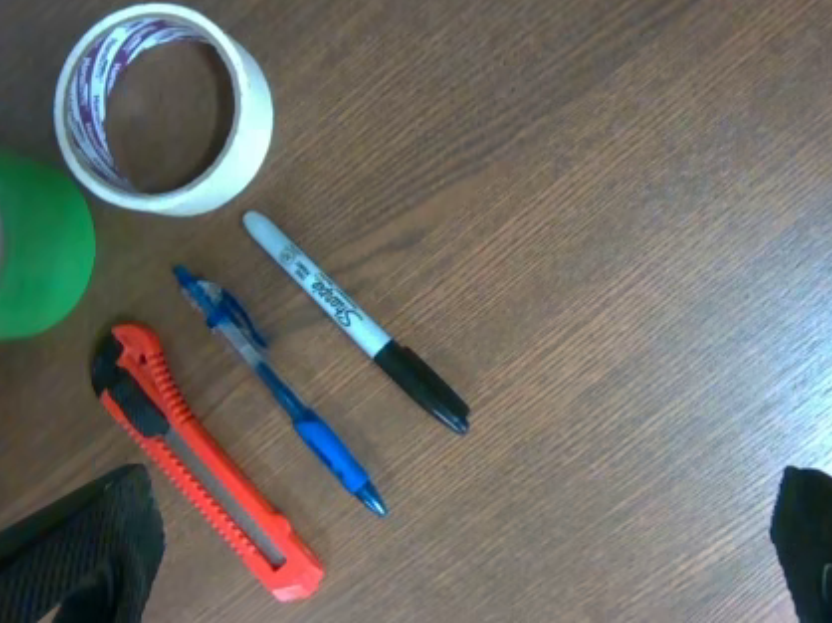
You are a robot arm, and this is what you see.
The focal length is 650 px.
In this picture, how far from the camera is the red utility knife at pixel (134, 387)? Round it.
Looks like 29 cm.
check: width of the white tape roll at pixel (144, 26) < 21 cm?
yes
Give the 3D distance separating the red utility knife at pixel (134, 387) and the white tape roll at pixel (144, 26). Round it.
The distance is about 16 cm.
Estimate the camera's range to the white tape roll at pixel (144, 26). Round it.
29 cm or so.
